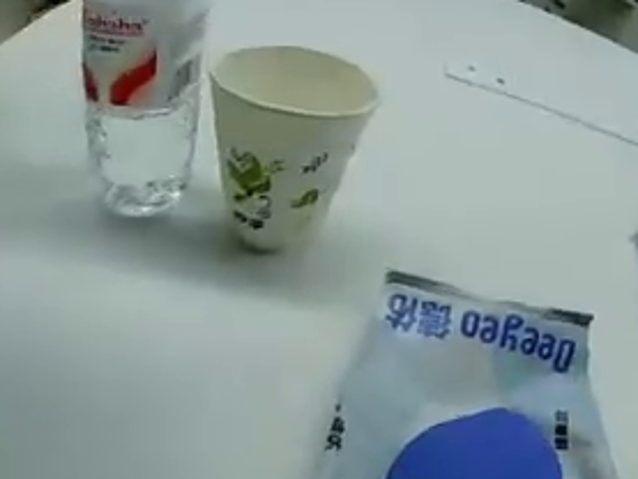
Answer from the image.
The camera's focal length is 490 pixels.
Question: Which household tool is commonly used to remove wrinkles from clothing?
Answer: A clothes iron.

Question: Can you tell how far the spot at pixel (100, 401) is from the camera?
Answer: It's 17.0 cm away.

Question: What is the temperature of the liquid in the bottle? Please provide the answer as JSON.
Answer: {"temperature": null, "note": "The temperature of the liquid cannot be determined from a photo."}

Question: Which is more close to camera, the red label at (148, 31) or the spot at pixel (634, 199)?
Answer: The red label at (148, 31) is closer to the camera.

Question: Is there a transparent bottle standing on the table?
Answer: Yes, a transparent bottle is standing on the table.

Question: Tell me how far it is between the red label at (148, 31) and the spot at pixel (634, 199).
Answer: That's roughly 39.3 cm.

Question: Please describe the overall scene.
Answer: A pale tabletop holds a clear plastic bottle with a red and white label, a light paper cup with a green printed design, and a soft packet with blue lettering. The bottle and cup stand close together towards the upper left, while the packet lies at the lower right and is partly cut off by the edge of the image.

Question: Quick one: the spot at pixel (146, 137) or the spot at pixel (388, 102), which is farther out from the camera?
Answer: I think the spot at pixel (388, 102).

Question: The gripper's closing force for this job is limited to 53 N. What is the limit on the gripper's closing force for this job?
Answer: The gripper's closing force is limited to 53 N.

